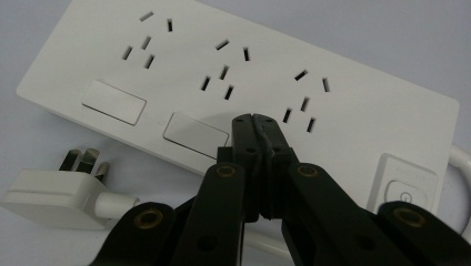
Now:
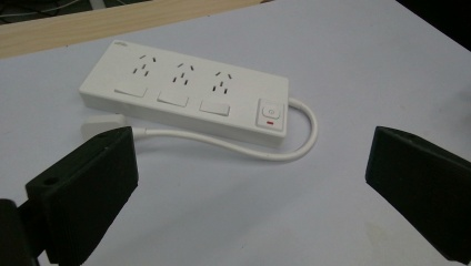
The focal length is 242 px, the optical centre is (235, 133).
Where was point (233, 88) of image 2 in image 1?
[330, 118]
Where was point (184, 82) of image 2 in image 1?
[226, 93]
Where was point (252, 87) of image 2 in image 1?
[372, 119]
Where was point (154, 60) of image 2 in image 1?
[171, 27]
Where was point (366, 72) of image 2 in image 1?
out of view
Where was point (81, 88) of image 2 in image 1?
[20, 88]
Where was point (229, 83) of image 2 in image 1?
[322, 104]
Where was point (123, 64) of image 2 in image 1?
[107, 34]
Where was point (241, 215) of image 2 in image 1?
out of view
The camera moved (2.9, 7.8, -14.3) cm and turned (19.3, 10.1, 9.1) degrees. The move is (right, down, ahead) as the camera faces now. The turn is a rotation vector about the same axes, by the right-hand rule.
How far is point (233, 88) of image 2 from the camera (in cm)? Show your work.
Same point in image 1: (330, 118)
Lens distortion: small
With the camera's turn undone = (330, 118) rotated by (-19.3, -10.1, -9.1) degrees = (288, 188)
Shift in y = 188 - 88 = 100 px
Pixels from centre = 188 - 133 = 55 px
Depth = (focal length * move down - pixels from centre * move ahead) / shift = (242 * 7.8 - 55 * (-14.3)) / 100 = (1887.6 - (-786.5)) / 100 = 2674.1 / 100 = 26.7 cm
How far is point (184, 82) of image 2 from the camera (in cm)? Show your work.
Same point in image 1: (226, 93)
Lens distortion: small
With the camera's turn undone = (226, 93) rotated by (-19.3, -10.1, -9.1) degrees = (182, 181)
Shift in y = 181 - 82 = 99 px
Pixels from centre = 181 - 133 = 48 px
Depth = (focal length * move down - pixels from centre * move ahead) / shift = (242 * 7.8 - 48 * (-14.3)) / 99 = (1887.6 - (-686.4)) / 99 = 2574 / 99 = 26.0 cm
